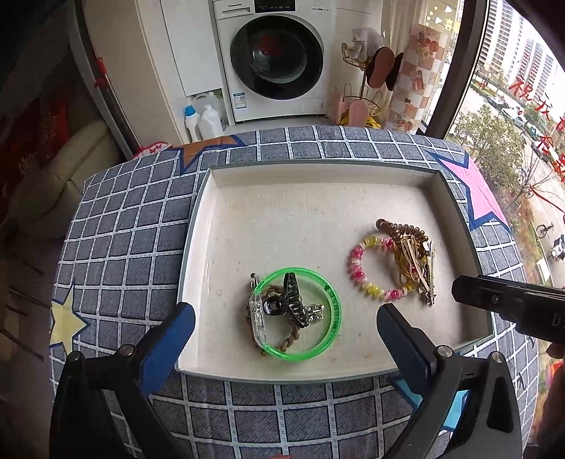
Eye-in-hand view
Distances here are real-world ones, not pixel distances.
The Euclidean distance from the point at column 123, row 257 to the point at column 350, row 285 measures 26 cm.
The z-distance from the camera to the point at column 313, row 113 is 119 cm.
The z-distance from the camera to the point at column 183, row 151 is 29 cm.
The point at column 123, row 257 sits 21 cm from the camera.
